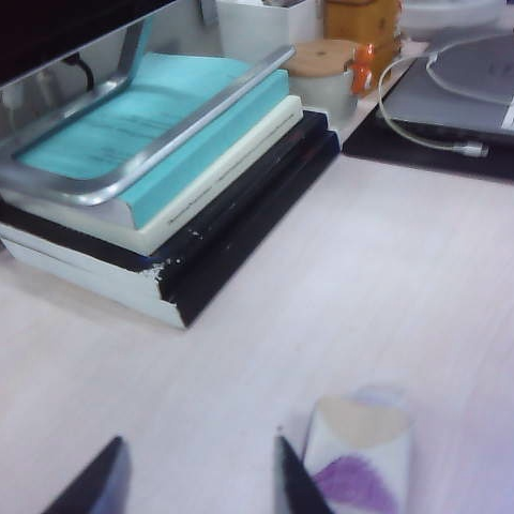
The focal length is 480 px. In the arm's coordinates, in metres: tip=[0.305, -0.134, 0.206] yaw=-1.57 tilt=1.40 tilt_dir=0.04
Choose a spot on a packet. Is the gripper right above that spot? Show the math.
Packet: at (361, 455)
Spot straight below the gripper: below the image
Error right in the image ≈ 0.037 m
Error up in the image ≈ 0.081 m
Image right, in the arm's axes = (cos(yaw), sin(yaw)) = (cos(-1.57), sin(-1.57)) = (0.001, -1.000)
Image up, in the arm's axes = (-sin(yaw), cos(yaw)) = (1.000, 0.001)
Move = error right × image right + error up × image up = 0.037 × (0.001, -1.000) + 0.081 × (1.000, 0.001) = (0.081, -0.037) m
Target = tip + move = (0.305, -0.134) + (0.081, -0.037) = (0.386, -0.171) m
Distance to move = √(0.081² + (-0.037)²) = 0.089 m
Lined up (within 0.02 m)? 0.089 ≥ 0.02, so no
